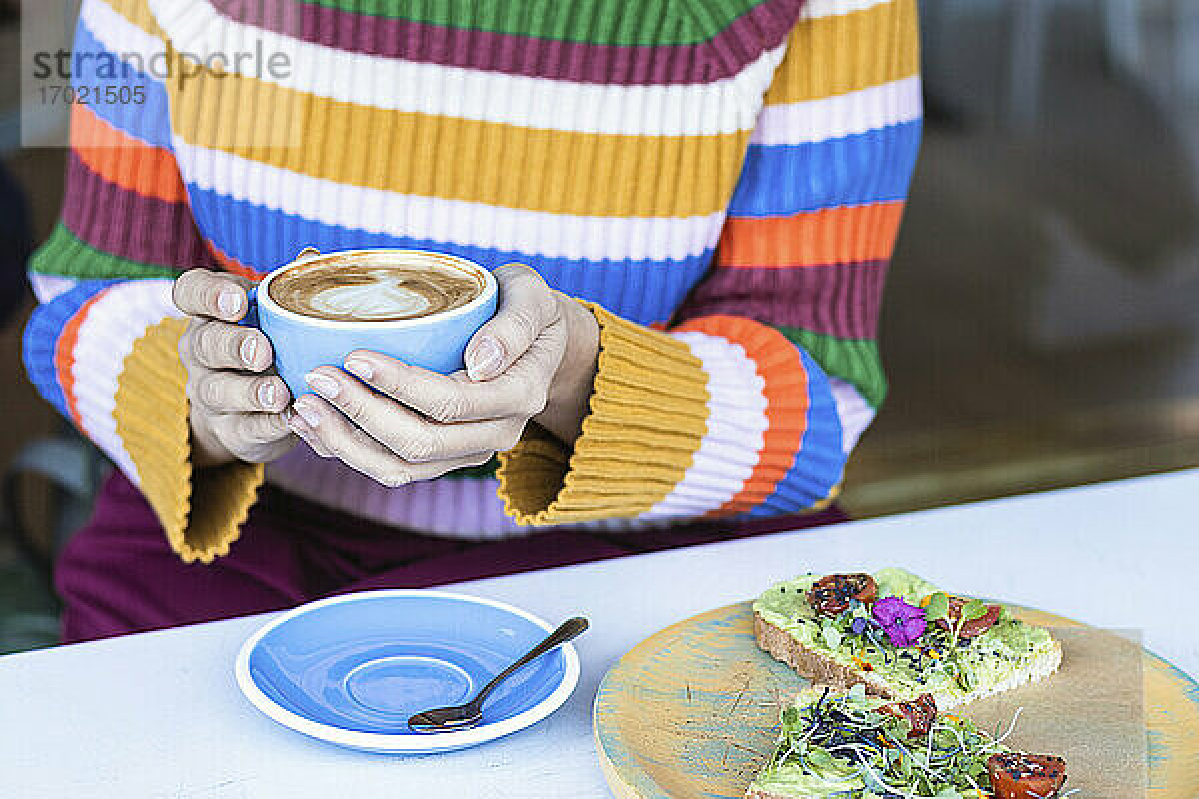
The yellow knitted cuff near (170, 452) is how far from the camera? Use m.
~1.192 metres.
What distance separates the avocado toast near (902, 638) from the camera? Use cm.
~103.6 centimetres.
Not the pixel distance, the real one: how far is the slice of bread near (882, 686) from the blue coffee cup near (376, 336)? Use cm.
~26.9 centimetres.
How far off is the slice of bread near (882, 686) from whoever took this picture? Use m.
~1.016 metres.
